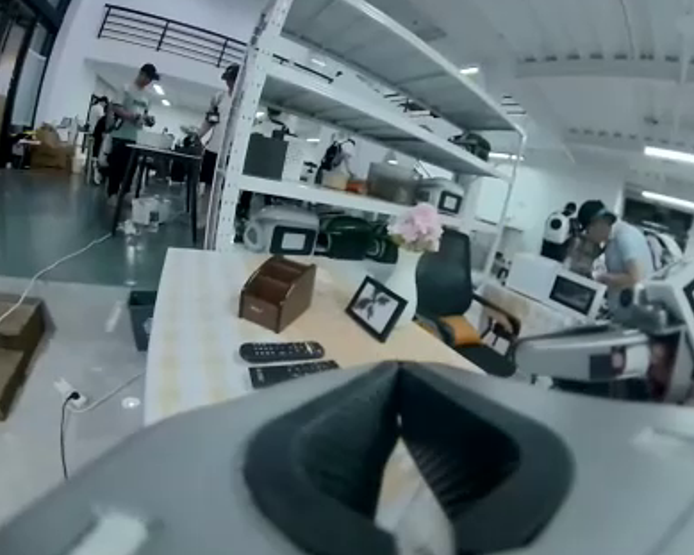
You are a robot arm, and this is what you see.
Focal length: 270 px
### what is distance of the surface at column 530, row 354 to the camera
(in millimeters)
The surface at column 530, row 354 sits about 182 millimeters away.

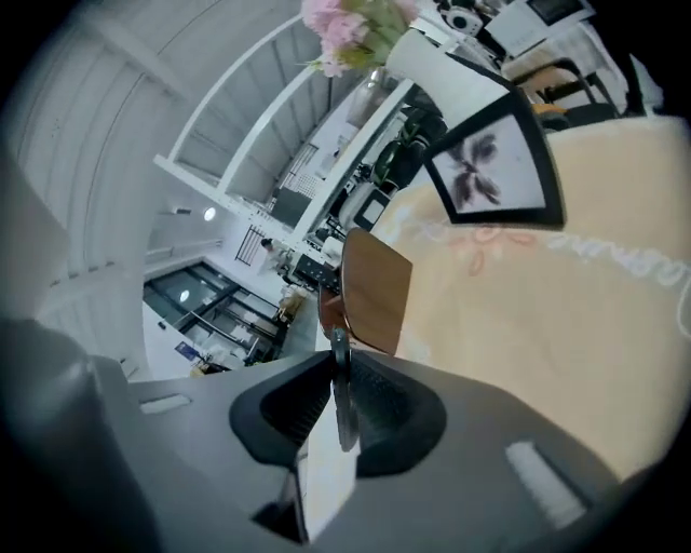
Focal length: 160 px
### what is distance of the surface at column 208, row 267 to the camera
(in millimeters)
The surface at column 208, row 267 sits about 5243 millimeters away.

